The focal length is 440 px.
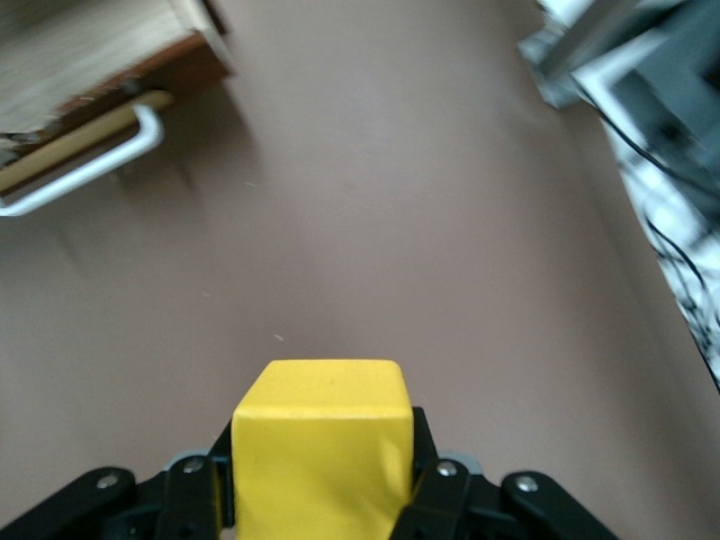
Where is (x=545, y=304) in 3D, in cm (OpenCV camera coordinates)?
(21.9, 3.9, 52.2)

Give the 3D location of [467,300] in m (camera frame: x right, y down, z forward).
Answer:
(0.125, 0.035, 0.522)

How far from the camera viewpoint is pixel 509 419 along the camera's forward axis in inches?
20.70

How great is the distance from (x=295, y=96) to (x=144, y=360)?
1.205 feet

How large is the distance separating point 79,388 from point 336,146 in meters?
0.430

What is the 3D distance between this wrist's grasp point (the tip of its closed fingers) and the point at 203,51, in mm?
346

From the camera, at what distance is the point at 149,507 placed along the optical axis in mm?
104

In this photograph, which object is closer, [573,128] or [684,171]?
[684,171]

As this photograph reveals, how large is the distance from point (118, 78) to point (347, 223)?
0.266 metres

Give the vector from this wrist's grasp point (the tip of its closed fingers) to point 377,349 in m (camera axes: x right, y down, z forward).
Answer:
(0.028, 0.034, 0.361)

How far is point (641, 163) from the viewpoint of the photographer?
0.451 meters

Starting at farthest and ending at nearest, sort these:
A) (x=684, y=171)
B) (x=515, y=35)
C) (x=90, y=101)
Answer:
1. (x=515, y=35)
2. (x=684, y=171)
3. (x=90, y=101)

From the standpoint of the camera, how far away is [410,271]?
0.522 m

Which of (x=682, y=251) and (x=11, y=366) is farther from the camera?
(x=11, y=366)

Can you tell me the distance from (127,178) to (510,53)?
1.578ft

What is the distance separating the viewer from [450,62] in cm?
51.4

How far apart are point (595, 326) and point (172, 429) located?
529 millimetres

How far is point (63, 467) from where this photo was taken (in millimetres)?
531

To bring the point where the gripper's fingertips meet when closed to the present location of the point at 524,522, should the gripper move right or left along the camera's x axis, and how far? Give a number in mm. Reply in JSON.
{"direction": "right", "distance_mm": 48}

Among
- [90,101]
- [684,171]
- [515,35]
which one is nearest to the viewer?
[90,101]

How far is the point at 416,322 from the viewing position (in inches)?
20.60

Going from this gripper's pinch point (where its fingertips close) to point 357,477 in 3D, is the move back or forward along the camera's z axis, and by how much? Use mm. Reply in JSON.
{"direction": "back", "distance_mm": 43}

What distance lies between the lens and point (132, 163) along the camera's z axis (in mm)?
519

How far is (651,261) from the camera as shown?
0.519 metres

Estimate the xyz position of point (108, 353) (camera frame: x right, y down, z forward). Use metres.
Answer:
(-0.310, 0.100, 0.526)

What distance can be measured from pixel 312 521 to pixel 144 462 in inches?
20.07

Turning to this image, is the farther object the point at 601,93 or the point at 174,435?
the point at 174,435
